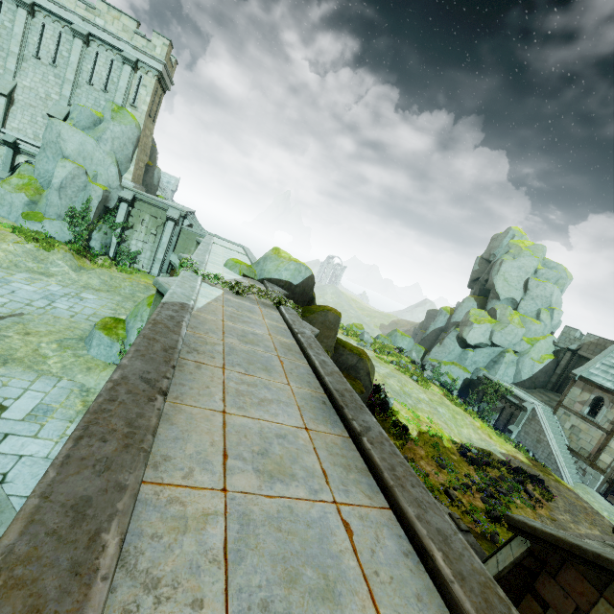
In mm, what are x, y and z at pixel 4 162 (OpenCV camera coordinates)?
(-21290, -10156, 21594)

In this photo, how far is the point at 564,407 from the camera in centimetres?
2683

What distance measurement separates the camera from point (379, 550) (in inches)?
124

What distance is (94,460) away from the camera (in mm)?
2564

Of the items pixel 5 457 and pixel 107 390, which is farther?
pixel 5 457

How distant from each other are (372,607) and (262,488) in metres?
1.38

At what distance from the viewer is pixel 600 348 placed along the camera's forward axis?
29.8 m

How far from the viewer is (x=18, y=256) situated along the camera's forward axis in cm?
1780

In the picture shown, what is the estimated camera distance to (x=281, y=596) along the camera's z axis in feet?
7.82

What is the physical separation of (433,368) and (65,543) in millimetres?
36656

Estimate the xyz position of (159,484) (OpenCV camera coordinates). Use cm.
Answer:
(-137, 165, 285)

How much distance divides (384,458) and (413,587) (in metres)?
1.56

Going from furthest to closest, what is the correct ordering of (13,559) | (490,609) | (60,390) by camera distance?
(60,390) > (490,609) > (13,559)

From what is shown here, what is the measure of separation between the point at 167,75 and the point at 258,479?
31019mm

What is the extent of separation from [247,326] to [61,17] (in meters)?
27.7

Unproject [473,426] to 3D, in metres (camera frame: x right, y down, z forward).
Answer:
(13.91, 9.98, 25.66)

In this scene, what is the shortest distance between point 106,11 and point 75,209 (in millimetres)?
13631

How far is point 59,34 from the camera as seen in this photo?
20.9 m

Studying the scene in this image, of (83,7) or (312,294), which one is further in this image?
(83,7)

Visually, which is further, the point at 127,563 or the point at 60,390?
the point at 60,390

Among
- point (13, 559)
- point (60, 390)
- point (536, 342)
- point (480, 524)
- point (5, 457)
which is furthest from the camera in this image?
point (536, 342)

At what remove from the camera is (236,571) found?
2.42 m

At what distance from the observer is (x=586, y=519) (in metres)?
18.8
